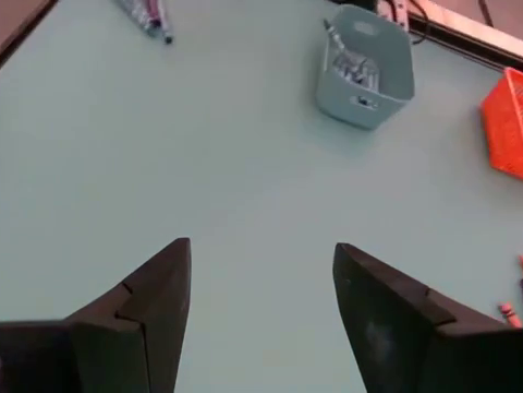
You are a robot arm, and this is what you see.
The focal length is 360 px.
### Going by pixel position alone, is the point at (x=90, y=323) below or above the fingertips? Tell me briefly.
The point at (x=90, y=323) appears below the fingertips in the photo.

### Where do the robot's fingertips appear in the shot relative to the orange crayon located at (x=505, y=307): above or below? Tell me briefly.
The robot's fingertips appear above the orange crayon located at (x=505, y=307) in the shot.

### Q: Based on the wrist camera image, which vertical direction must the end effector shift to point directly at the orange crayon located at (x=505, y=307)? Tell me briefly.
Go down.

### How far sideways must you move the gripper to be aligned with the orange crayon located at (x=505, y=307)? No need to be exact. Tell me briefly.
That's 26 cm to the right.

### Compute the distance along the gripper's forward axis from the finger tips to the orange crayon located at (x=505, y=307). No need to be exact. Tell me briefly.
That'd be 19 cm.

